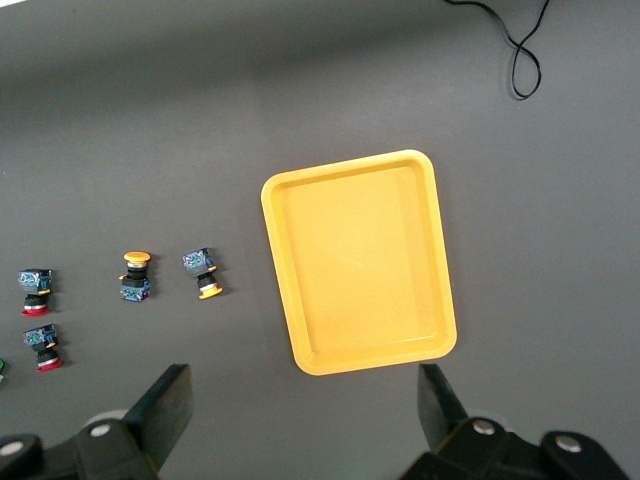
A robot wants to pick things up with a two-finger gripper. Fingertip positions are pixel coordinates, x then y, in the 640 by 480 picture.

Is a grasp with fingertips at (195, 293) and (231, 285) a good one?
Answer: Yes

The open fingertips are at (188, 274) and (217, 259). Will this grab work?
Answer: Yes

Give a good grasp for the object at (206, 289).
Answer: [[189, 279], [221, 265]]

